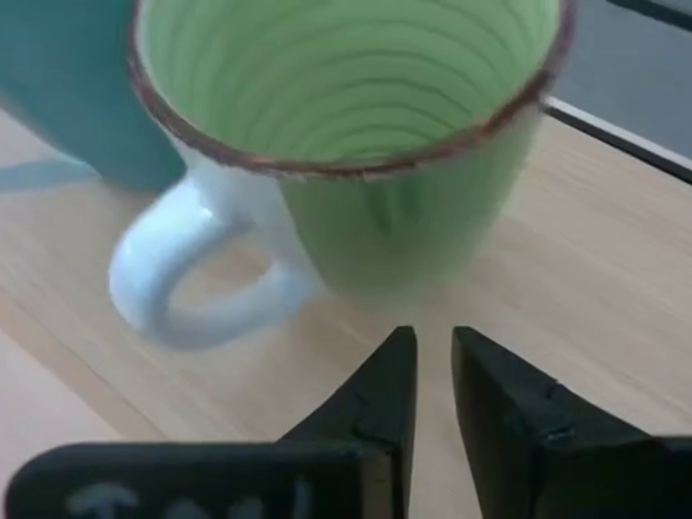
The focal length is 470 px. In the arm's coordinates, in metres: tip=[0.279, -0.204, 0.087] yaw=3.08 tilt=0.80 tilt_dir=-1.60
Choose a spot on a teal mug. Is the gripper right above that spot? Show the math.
Teal mug: at (32, 51)
Spot straight below the gripper: (424, 382)
Offset right in the picture ≈ -0.104 m
Offset up in the picture ≈ 0.072 m
Picture right, in the arm's axes = (cos(yaw), sin(yaw)) = (cos(3.08), sin(3.08)) = (-0.998, 0.062)
Picture up, in the arm's axes = (-sin(yaw), cos(yaw)) = (-0.062, -0.998)
Move = offset right × picture right + offset up × picture up = -0.104 × (-0.998, 0.062) + 0.072 × (-0.062, -0.998) = (0.099, -0.078) m
New position = tip + move = (0.279, -0.204) + (0.099, -0.078) = (0.378, -0.282) m
Distance to move = √(0.099² + (-0.078)²) = 0.126 m
Lined up (within 0.02 m)? 0.126 ≥ 0.02, so no
